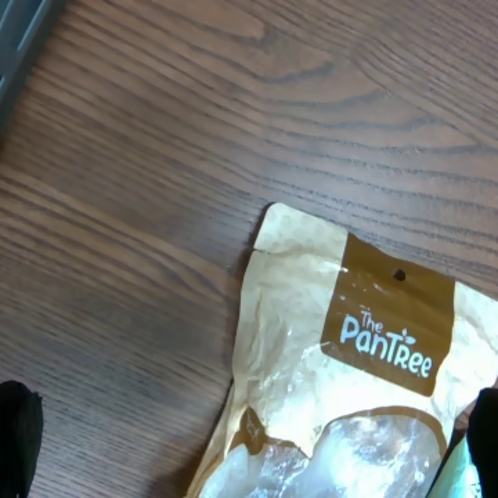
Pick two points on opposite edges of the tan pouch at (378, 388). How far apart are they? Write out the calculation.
Actual size: about 12.4 cm
Edge pixels: (236, 351), (462, 410)
Apparent size = sqrt((462 - 236)^2 + (410 - 351)^2) = 234 px
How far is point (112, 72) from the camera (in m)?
0.223
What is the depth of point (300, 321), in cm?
21.1
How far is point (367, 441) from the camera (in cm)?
22.1
